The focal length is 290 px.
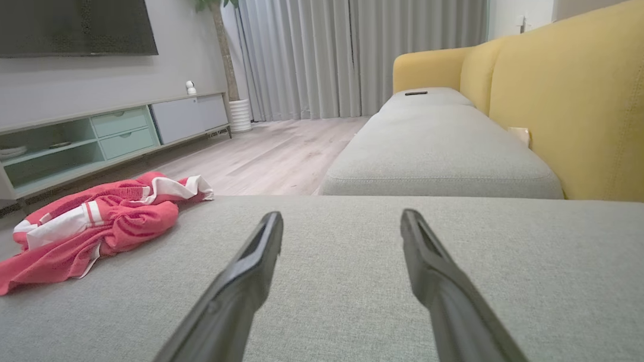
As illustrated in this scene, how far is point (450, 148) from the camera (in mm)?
751

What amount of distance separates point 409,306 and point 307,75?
403.8cm

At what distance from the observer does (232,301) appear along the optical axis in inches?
2.84

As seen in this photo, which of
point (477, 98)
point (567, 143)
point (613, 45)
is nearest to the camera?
point (613, 45)

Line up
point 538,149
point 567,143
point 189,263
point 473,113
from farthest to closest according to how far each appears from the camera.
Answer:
point 473,113 → point 538,149 → point 567,143 → point 189,263

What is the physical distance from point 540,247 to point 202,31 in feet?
12.916

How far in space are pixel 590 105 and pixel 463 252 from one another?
1.697 ft

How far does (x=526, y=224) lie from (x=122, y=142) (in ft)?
8.182

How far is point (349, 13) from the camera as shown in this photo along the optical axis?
3.572 m

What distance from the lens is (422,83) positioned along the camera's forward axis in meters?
2.750

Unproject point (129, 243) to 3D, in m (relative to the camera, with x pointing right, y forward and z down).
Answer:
(-0.256, 0.394, 0.083)

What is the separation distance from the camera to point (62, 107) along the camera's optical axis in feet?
6.935

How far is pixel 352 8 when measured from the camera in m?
3.542

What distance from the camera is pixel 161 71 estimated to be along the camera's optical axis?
9.566ft

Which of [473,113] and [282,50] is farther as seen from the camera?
[282,50]

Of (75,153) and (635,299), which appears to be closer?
(635,299)

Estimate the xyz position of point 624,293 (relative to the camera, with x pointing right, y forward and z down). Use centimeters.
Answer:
(26.0, 22.3, 9.6)

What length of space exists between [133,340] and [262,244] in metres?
0.258

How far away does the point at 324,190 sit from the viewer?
75.2 cm

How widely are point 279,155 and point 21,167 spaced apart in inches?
62.69

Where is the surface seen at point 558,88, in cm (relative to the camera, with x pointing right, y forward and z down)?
(58.7, 69.2, -23.1)

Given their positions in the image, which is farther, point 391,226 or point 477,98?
point 477,98

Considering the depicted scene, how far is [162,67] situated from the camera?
2.942 m
